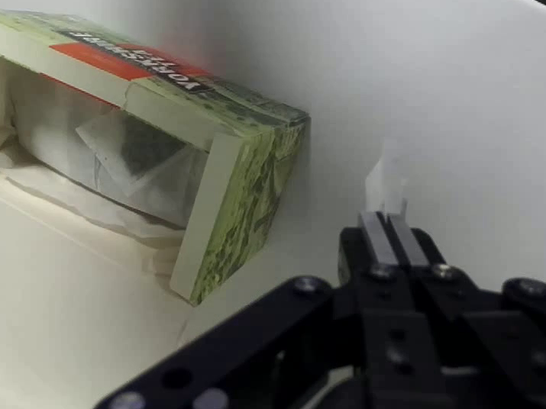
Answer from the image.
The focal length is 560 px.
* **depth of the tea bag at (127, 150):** 43.3 cm.
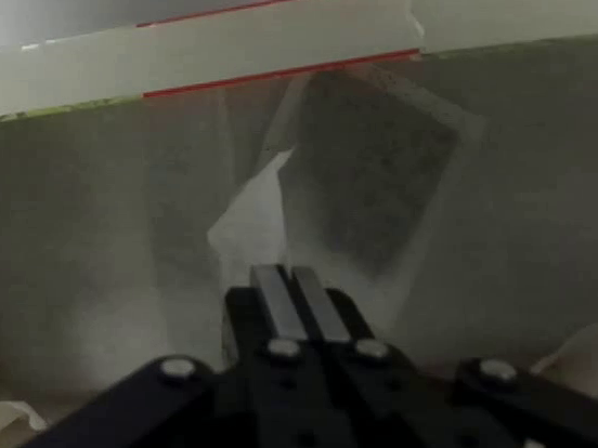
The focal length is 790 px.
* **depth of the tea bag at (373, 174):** 27.7 cm.
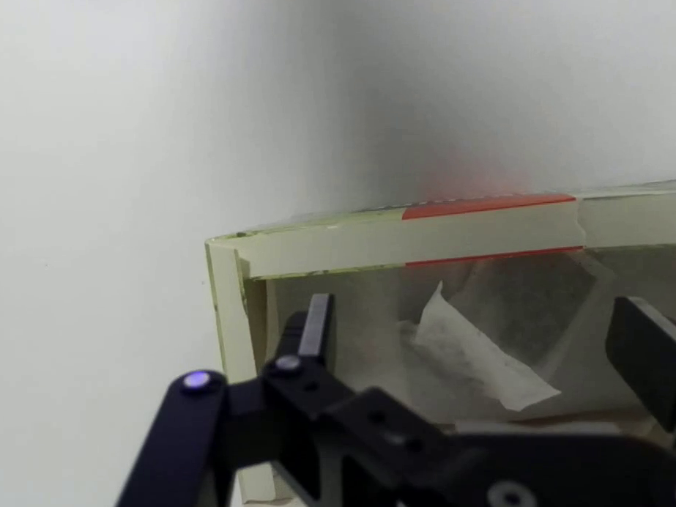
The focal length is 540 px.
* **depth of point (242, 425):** 11.2 cm.
